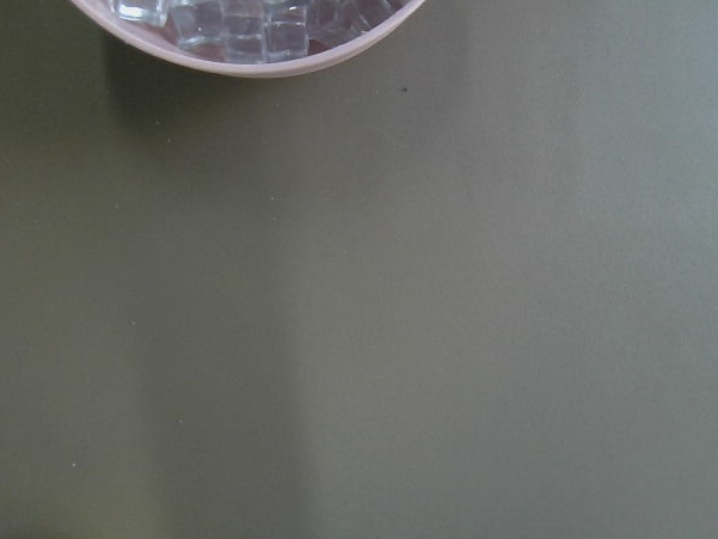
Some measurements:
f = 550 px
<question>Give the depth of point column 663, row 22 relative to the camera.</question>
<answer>30.8cm.</answer>
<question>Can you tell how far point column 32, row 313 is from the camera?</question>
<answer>32.5cm.</answer>
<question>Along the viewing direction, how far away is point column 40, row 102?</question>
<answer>31.4cm.</answer>
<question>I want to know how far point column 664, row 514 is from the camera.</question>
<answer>33.3cm.</answer>
